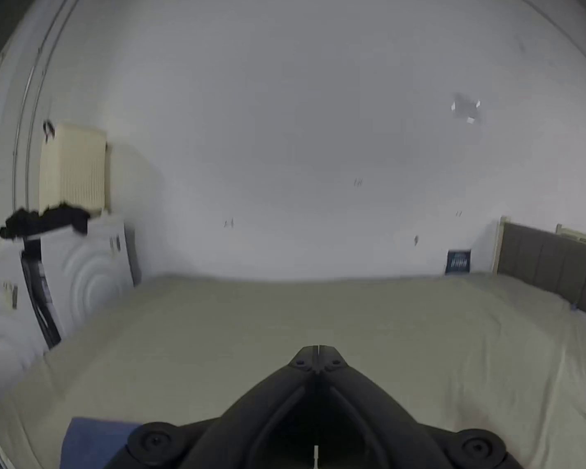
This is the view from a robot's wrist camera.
1. What distance separates pixel (207, 98) from the camera in m? Round it. Format: JSON
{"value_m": 1.09}
2. What distance separates pixel (434, 127) from the camera in m? Round it. Format: JSON
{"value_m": 1.03}
3. What distance separates pixel (370, 65) from the camera in m? Round it. Format: JSON
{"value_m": 1.01}
4. What distance separates pixel (121, 189) from the camera in m? Round it. Format: JSON
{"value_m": 1.18}
5. What distance separates pixel (248, 116) from the camera in m? Round it. Format: JSON
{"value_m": 1.09}
6. What distance separates pixel (176, 268) from the camera in m? Round it. Format: JSON
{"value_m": 1.21}
7. What's the range from the camera to pixel (325, 154) in m? Round it. Format: JSON
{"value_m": 1.09}
